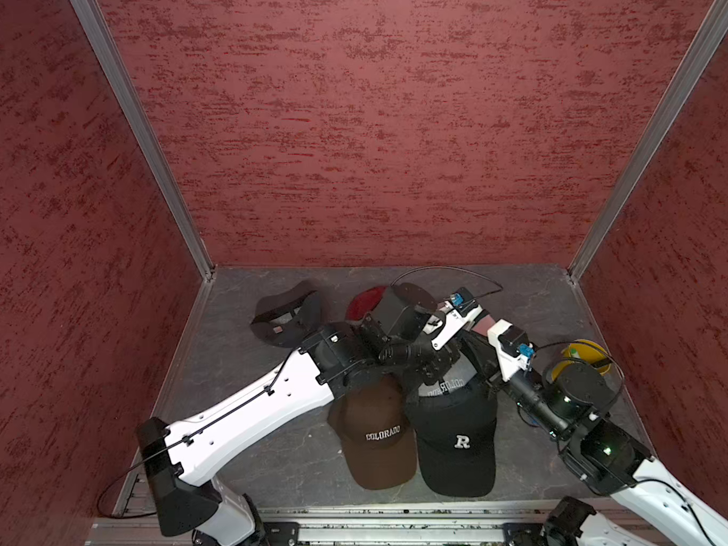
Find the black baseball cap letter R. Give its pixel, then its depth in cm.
(461, 460), 84.8 cm
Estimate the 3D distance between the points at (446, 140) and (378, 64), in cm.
23.2
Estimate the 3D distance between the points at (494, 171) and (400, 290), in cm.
66.9
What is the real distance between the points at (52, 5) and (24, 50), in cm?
12.9
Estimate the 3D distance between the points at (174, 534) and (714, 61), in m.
1.226
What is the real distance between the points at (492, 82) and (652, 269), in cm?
58.8
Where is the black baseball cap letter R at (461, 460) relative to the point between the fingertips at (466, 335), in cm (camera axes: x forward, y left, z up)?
19.1, -3.6, -29.0
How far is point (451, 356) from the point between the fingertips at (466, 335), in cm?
11.0
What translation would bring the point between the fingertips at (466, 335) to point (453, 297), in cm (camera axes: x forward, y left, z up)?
-12.7, 4.7, 6.1
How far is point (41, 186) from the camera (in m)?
0.647
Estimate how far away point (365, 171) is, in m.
0.996
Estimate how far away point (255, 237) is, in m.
1.174
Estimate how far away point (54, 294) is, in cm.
67.5
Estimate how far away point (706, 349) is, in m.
0.787
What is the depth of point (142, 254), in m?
0.935
